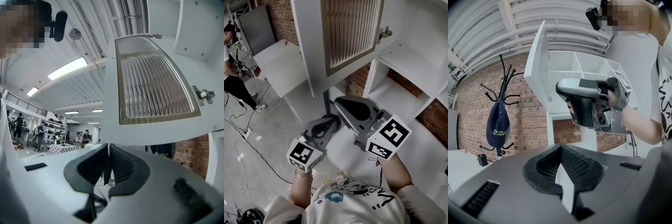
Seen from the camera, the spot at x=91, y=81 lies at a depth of 6.9 ft.
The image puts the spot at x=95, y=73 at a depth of 6.0 ft.
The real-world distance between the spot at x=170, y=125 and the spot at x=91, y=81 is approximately 7.9 ft.
